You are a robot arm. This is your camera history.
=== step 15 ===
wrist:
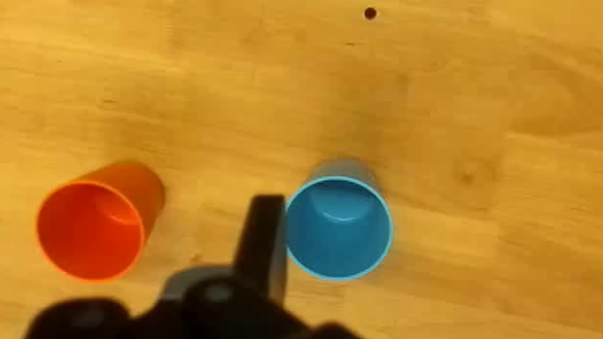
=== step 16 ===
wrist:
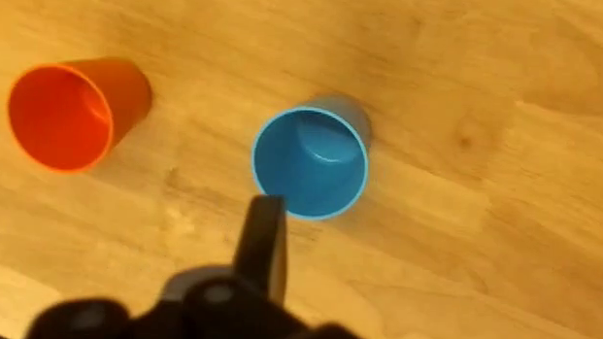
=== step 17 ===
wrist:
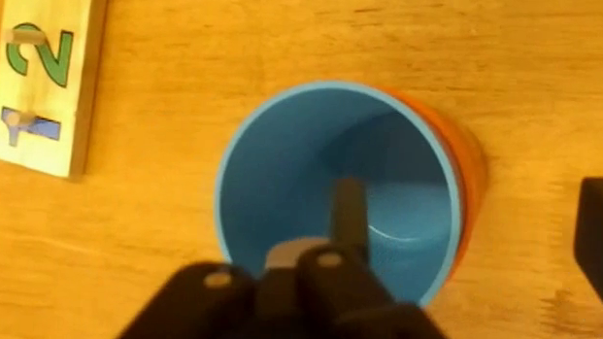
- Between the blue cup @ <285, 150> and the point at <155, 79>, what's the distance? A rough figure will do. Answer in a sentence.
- I get 5 inches.
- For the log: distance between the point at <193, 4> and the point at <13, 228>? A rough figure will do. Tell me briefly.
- 7 inches
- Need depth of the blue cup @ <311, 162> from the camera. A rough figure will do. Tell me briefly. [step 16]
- 22 inches or so.
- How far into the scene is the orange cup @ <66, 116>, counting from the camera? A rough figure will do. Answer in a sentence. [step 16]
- The orange cup @ <66, 116> sits about 22 inches away.
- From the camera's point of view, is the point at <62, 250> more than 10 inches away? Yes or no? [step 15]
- Yes.
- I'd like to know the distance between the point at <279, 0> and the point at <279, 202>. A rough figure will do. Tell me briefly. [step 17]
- About 4 inches, straight-line.
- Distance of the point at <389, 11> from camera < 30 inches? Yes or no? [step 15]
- Yes.
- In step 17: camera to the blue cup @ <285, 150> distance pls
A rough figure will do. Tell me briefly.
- Approximately 10 inches.
